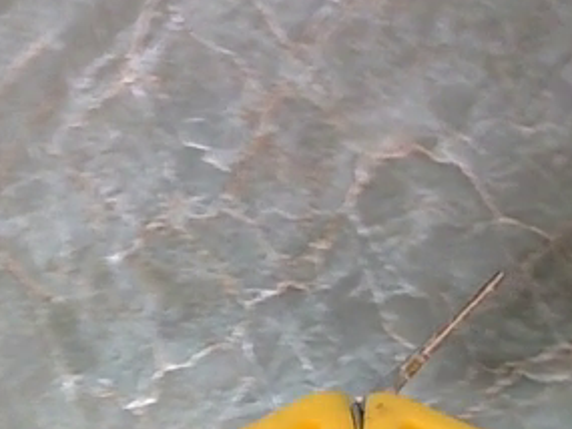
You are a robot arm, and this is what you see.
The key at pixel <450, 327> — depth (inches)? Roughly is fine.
About 5 inches.
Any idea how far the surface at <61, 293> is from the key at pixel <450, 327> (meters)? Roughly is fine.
It comes to 0.10 meters.
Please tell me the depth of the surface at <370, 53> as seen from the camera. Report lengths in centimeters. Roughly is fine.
Close to 12 centimeters.
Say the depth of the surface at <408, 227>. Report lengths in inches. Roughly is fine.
5 inches.
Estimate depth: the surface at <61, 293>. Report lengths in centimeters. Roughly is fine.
Somewhere near 19 centimeters.
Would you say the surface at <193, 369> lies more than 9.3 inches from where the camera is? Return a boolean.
False
